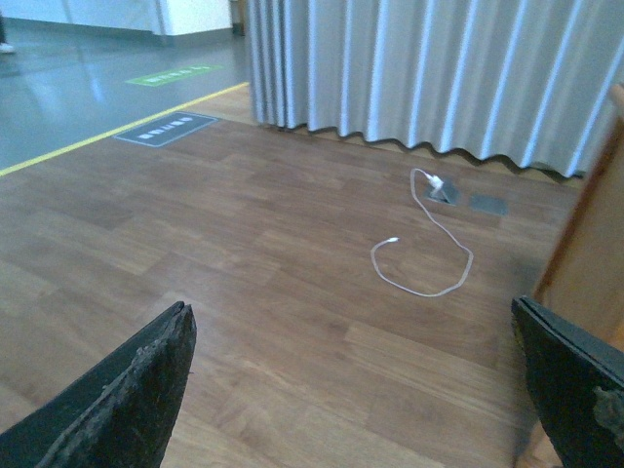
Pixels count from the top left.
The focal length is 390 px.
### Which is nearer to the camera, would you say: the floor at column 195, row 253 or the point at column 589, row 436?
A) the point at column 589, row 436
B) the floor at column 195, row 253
A) the point at column 589, row 436

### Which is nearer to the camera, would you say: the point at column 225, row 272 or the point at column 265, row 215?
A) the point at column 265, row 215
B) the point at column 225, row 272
B) the point at column 225, row 272

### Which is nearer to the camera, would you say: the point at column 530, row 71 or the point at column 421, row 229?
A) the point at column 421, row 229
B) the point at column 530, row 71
A) the point at column 421, row 229

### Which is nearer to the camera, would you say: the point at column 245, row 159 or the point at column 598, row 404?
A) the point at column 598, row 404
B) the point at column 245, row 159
A) the point at column 598, row 404

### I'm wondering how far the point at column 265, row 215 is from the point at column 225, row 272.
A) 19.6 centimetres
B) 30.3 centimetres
B) 30.3 centimetres

